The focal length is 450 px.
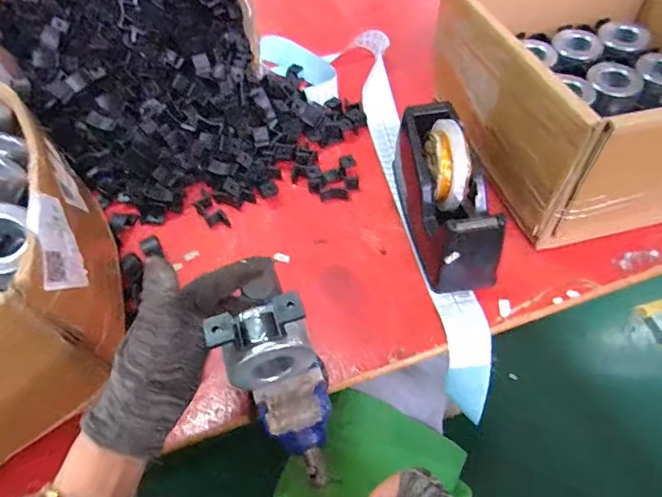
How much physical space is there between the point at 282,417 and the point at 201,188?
346 millimetres

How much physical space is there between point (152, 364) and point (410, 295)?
0.918ft

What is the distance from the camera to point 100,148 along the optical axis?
57.9cm

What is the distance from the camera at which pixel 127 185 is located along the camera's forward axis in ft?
1.89

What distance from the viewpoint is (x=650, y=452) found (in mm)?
1239

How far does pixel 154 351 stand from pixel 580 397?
1.53 meters

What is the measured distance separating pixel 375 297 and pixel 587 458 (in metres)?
1.31

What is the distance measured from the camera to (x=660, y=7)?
59.1 centimetres

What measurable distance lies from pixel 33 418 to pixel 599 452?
4.936ft

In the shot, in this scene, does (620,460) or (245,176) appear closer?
(245,176)

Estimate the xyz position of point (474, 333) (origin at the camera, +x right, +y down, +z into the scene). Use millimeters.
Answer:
(144, 85, 457)

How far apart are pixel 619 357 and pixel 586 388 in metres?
0.17

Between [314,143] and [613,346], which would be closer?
[314,143]

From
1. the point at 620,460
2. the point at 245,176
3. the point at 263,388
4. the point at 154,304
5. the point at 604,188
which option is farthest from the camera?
the point at 620,460

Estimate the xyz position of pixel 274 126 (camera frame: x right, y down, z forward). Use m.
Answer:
(-0.076, -0.165, 0.613)

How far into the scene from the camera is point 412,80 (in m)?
0.73

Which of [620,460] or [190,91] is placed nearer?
[190,91]

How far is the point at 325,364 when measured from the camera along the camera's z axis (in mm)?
441

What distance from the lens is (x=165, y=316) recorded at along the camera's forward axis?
0.28m

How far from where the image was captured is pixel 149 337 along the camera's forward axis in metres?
0.28

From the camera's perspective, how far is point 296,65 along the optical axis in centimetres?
71.7

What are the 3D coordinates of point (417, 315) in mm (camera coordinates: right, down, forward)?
(89, 68, 467)

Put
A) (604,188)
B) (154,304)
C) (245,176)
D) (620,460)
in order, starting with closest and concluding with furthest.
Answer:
(154,304) < (604,188) < (245,176) < (620,460)
